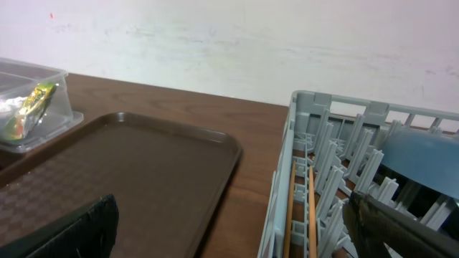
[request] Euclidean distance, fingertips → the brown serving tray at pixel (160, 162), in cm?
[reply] About 30.4 centimetres.
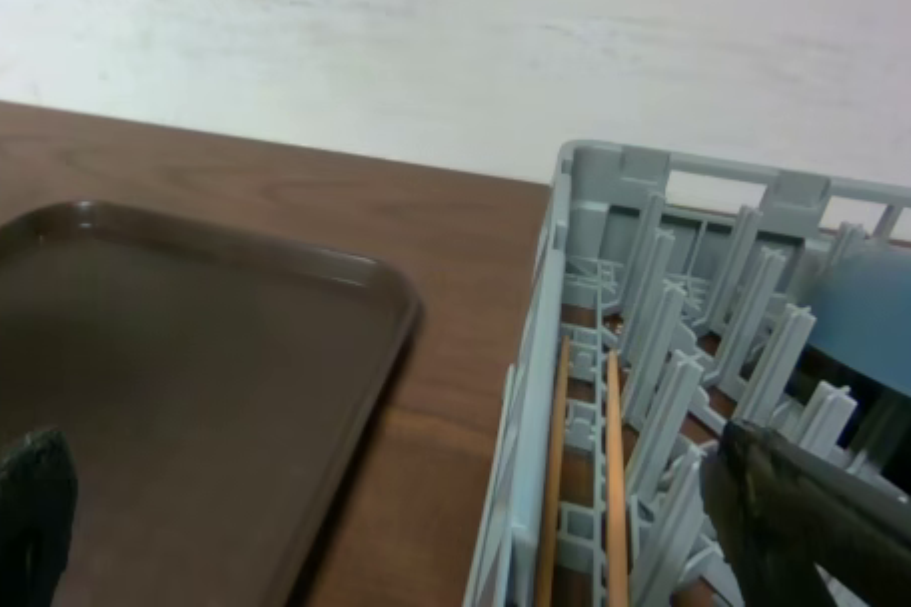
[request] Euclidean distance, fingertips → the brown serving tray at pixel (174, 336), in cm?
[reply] About 31.1 centimetres.
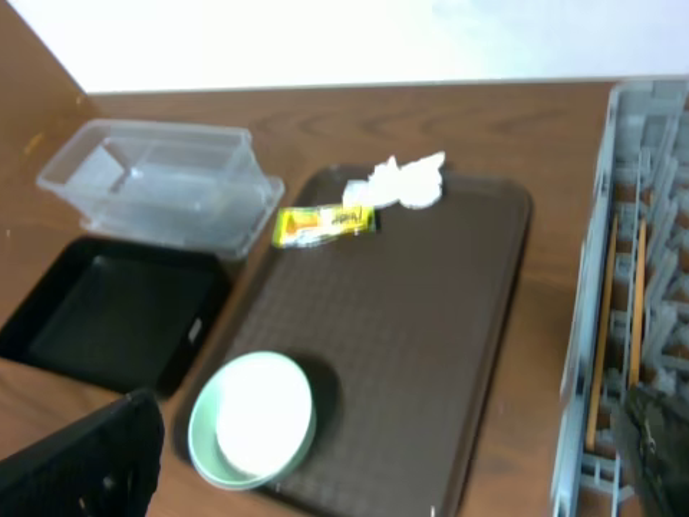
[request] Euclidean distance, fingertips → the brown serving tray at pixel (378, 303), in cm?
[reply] About 41.7 centimetres.
